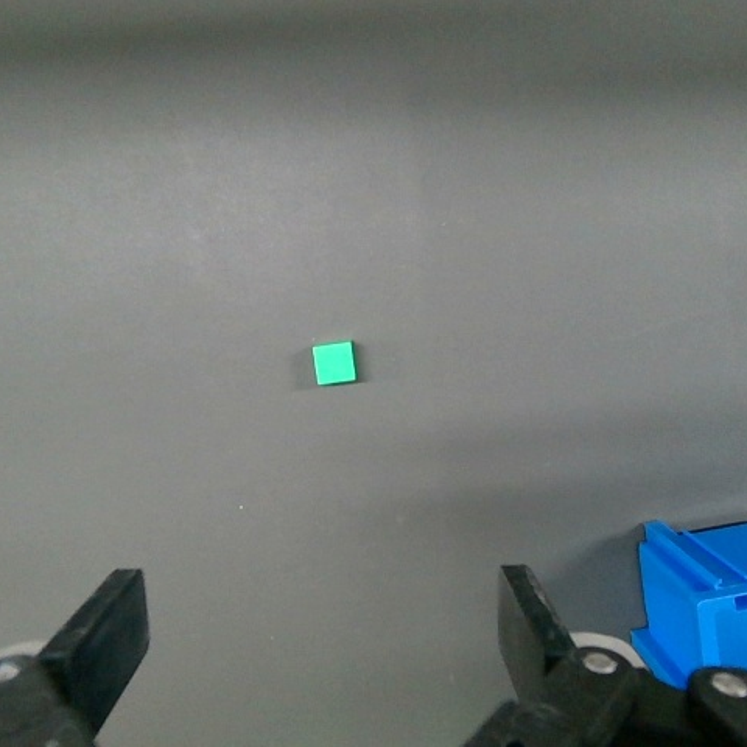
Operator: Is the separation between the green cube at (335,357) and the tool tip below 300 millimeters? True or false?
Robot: False
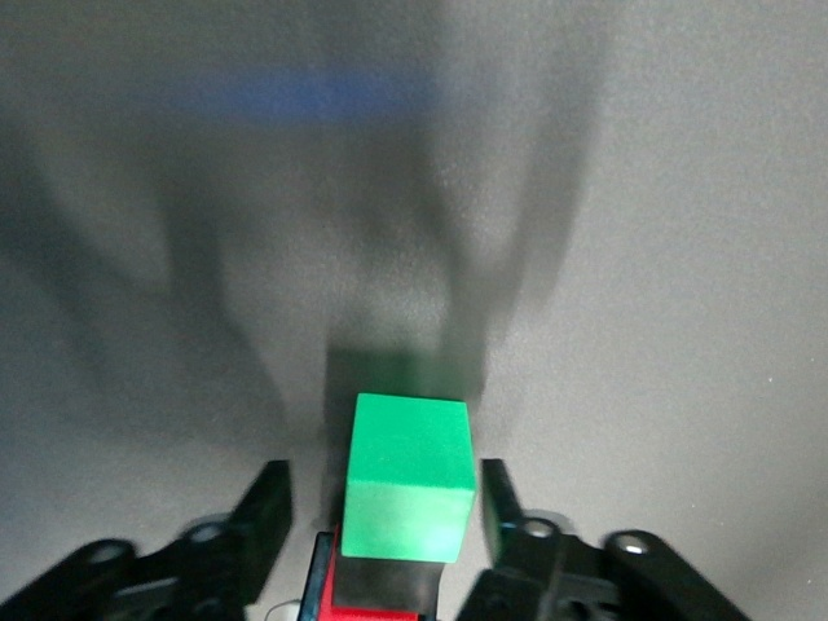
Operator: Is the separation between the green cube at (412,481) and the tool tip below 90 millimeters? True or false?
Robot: True
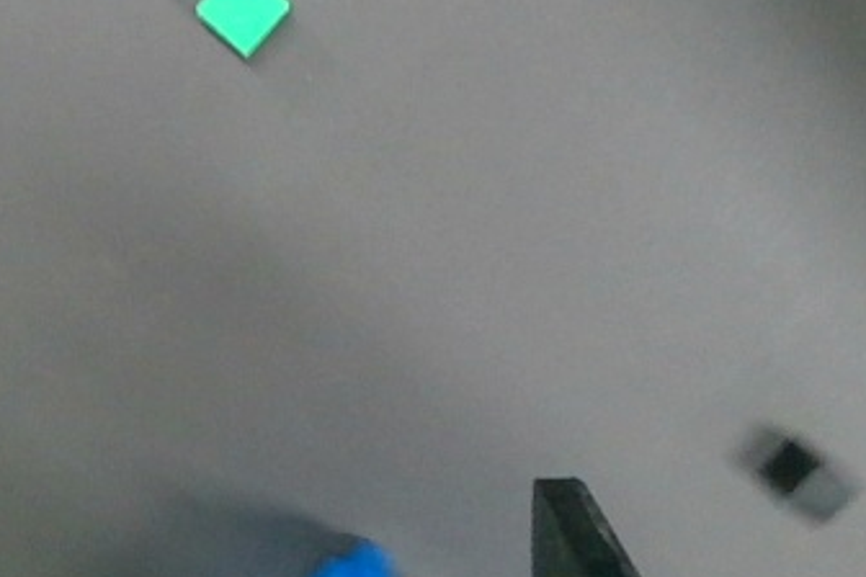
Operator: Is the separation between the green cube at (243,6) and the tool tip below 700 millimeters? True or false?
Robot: True
